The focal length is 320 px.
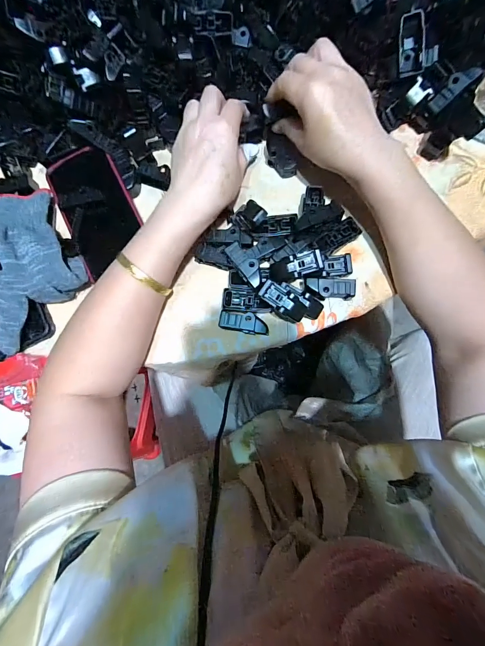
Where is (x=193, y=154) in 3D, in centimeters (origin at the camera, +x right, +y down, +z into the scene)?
(-4.4, -15.0, 28.0)

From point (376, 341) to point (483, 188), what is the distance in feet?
0.934

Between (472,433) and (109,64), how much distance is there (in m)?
0.482

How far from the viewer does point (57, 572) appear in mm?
174

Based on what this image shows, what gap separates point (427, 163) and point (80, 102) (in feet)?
1.246

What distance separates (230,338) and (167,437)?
0.326 m

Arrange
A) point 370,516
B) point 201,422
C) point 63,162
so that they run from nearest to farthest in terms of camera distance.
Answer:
point 370,516
point 63,162
point 201,422

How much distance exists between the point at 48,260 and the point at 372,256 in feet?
1.076

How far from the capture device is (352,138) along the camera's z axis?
268mm

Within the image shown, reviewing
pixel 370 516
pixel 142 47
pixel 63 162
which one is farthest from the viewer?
pixel 63 162

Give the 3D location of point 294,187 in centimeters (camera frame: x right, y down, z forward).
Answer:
(5.8, -15.0, 34.7)

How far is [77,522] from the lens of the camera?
205 millimetres

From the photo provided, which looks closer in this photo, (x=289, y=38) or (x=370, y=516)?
(x=370, y=516)

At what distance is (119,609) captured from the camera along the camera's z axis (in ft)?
0.547

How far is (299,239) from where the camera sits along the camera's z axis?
0.317 metres

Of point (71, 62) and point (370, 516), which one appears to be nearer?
point (370, 516)

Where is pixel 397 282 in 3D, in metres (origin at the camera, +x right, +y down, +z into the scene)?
(0.152, -0.039, 0.311)

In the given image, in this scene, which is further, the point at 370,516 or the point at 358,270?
the point at 358,270

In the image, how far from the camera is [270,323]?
0.327 m

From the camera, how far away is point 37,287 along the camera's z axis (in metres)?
0.316

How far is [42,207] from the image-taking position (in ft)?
1.146

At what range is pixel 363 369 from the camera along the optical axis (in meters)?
0.590

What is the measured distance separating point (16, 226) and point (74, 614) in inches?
13.32
